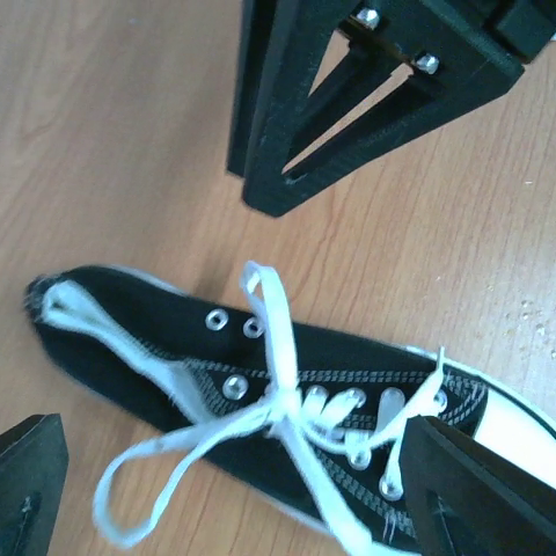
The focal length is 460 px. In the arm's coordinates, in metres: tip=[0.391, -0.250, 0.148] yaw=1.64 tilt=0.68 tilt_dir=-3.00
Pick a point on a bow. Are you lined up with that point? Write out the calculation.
Bow: pixel (294, 400)
Where the gripper would land if lowered straight down: (246, 421)
Gap right in the picture: about 0.019 m
Gap up in the picture: about 0.008 m
Picture right, in the arm's axes = (cos(yaw), sin(yaw)) = (cos(1.64), sin(1.64)) = (-0.069, 0.998)
Picture up, in the arm's axes = (-sin(yaw), cos(yaw)) = (-0.998, -0.069)
Move = gap right * picture right + gap up * picture up = 0.019 * (-0.069, 0.998) + 0.008 * (-0.998, -0.069) = (-0.009, 0.018) m
Goal = tip + move = (0.391, -0.250) + (-0.009, 0.018) = (0.382, -0.232) m
Distance to move = sqrt((-0.009)^2 + 0.018^2) = 0.02012 m
Lined up (within 0.02 m)? 0.02012 >= 0.02, so no
